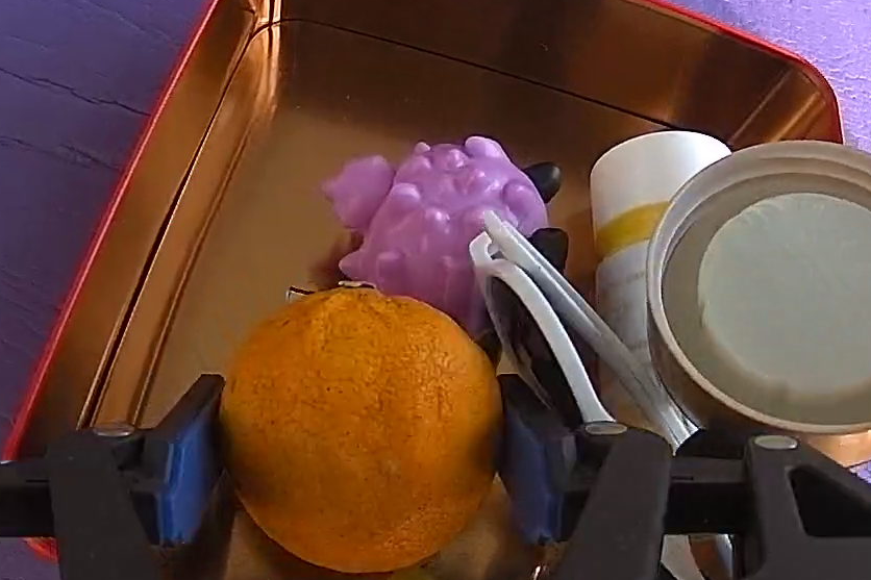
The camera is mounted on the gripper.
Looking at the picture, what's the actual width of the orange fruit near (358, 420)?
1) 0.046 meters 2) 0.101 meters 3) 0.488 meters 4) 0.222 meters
1
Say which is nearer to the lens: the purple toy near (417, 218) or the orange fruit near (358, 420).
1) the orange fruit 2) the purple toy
1
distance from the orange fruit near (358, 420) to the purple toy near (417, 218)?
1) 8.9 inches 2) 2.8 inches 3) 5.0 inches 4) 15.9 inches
2
